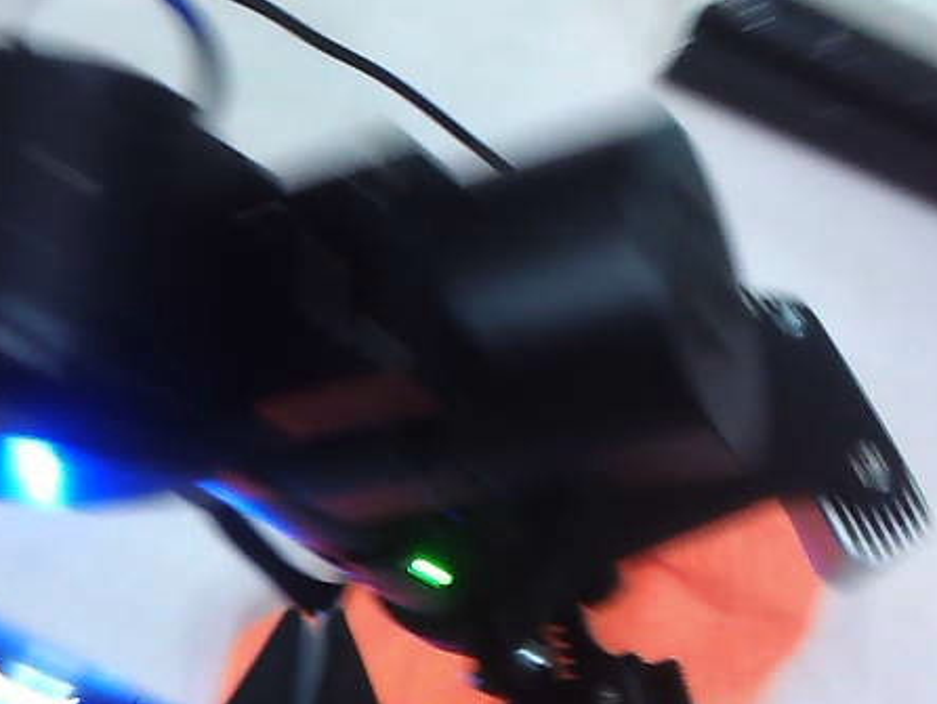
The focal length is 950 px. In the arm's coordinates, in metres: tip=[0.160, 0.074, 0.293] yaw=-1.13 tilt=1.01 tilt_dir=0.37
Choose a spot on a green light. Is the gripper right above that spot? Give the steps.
Green light: at (423, 568)
Spot straight below the gripper: (298, 688)
Error right in the picture ~ 0.024 m
Error up in the picture ~ 0.021 m
Picture right, in the arm's axes = (cos(yaw), sin(yaw)) = (cos(-1.13), sin(-1.13)) = (0.427, -0.904)
Picture up, in the arm's axes = (-sin(yaw), cos(yaw)) = (0.904, 0.427)
Move = error right * picture right + error up * picture up = 0.024 * (0.427, -0.904) + 0.021 * (0.904, 0.427) = (0.029, -0.013) m
New position = tip + move = (0.160, 0.074) + (0.029, -0.013) = (0.189, 0.061) m
Distance to move = sqrt(0.029**2 + (-0.013)**2) = 0.032 m
Lined up (within 0.02 m)? 0.032 >= 0.02, so no
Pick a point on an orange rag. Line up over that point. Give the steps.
Orange rag: at (721, 599)
Spot straight below the gripper: (298, 688)
Error right in the picture ~ 0.150 m
Error up in the picture ~ 0.033 m
Picture right, in the arm's axes = (cos(yaw), sin(yaw)) = (cos(-1.13), sin(-1.13)) = (0.427, -0.904)
Picture up, in the arm's axes = (-sin(yaw), cos(yaw)) = (0.904, 0.427)
Move = error right * picture right + error up * picture up = 0.150 * (0.427, -0.904) + 0.033 * (0.904, 0.427) = (0.094, -0.122) m
New position = tip + move = (0.160, 0.074) + (0.094, -0.122) = (0.254, -0.048) m
Distance to move = sqrt(0.094**2 + (-0.122)**2) = 0.154 m
Lined up already (within 0.02 m)? 0.154 >= 0.02, so no
